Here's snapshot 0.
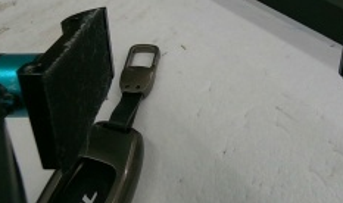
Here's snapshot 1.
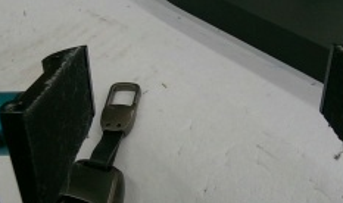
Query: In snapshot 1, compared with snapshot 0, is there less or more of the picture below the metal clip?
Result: less
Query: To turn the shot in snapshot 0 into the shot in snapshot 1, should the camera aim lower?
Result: no
